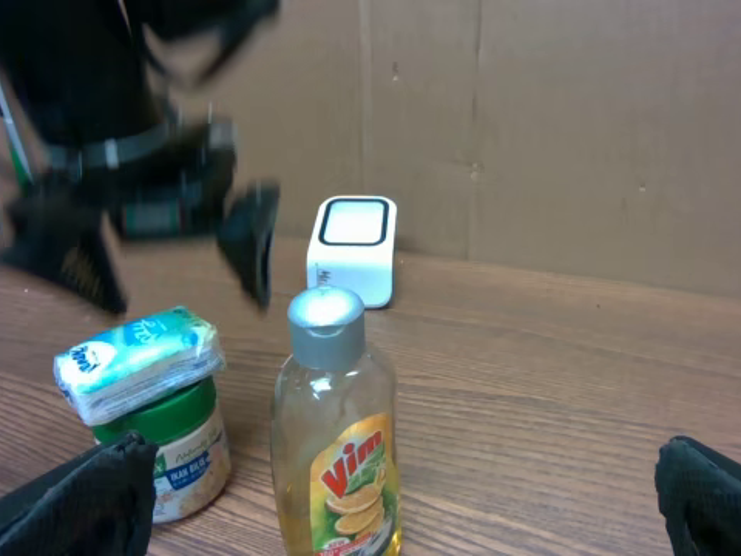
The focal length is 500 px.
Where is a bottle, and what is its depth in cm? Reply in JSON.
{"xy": [335, 473], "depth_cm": 22.1}
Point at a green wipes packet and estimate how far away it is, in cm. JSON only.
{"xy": [147, 357], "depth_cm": 25.5}
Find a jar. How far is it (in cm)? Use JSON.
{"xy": [178, 422], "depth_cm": 26.9}
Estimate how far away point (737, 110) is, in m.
0.493
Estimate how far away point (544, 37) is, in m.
0.527
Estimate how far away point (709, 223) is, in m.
0.543
